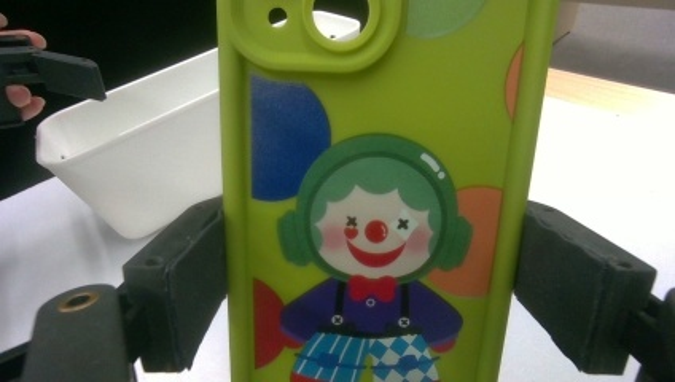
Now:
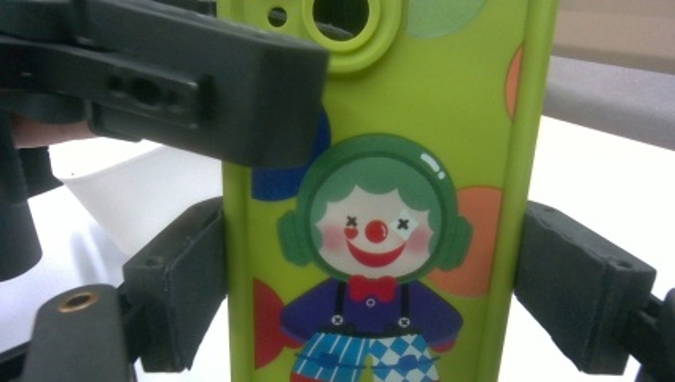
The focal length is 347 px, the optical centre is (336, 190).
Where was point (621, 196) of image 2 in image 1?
[645, 156]
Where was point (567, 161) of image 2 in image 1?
[585, 120]
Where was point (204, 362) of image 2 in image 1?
hidden
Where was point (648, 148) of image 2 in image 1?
out of view
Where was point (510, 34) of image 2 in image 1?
moved
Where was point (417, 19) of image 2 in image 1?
moved
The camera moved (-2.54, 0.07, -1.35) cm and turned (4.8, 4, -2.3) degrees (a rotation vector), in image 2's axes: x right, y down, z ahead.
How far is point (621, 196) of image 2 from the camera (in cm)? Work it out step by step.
In image 1: (645, 156)
Lens distortion: small
Without the rotation = (645, 156) rotated by (-4.8, -4, 2.3) degrees = (604, 197)
Parallax in x = 604 - 621 = -17 px
Pixels from centre = 604 - 336 = 268 px
Depth = (focal length * move right - pixels from centre * move ahead) / parallax = (347 * (-2.54) - 268 * (-1.35)) / (-17) = (-881.38 - (-361.8)) / (-17) = -519.58 / (-17) = 30.6 cm
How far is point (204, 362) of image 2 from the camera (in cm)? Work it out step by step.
In image 1: hidden, so can't triangulate
Estimated depth ≈ 21.9 cm
